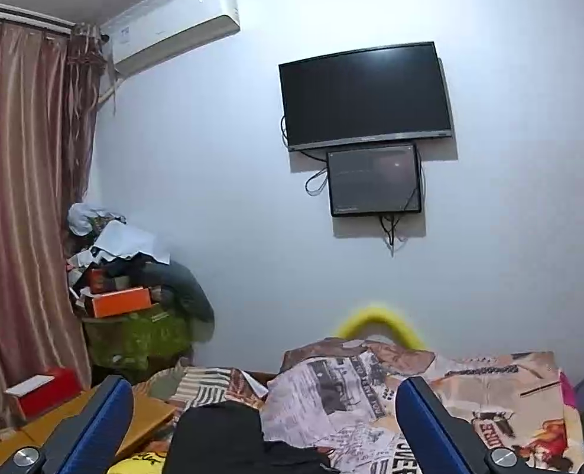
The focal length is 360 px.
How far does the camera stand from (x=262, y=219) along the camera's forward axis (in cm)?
174.8

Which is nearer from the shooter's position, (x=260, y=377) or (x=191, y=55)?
(x=260, y=377)

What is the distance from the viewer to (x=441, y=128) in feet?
4.49

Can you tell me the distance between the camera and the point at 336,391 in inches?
30.38

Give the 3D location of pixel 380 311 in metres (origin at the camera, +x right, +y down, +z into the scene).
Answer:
(0.400, 0.326, 1.577)

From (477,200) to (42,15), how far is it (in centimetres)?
264.0

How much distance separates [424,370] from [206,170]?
1432 millimetres

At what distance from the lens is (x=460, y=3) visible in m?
1.31

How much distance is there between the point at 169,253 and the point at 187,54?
3.729 ft

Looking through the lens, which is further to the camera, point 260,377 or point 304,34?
point 304,34

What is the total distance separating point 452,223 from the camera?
1448mm

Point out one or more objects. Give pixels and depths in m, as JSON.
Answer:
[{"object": "black garment", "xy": [240, 471], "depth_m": 0.501}]

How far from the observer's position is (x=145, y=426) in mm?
783

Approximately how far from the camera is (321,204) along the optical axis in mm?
1645

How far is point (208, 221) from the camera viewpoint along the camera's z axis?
1849 millimetres

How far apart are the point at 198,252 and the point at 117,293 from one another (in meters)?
0.51

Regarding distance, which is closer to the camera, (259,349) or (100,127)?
(259,349)

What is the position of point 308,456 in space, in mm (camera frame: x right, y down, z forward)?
(37, 403, 586)
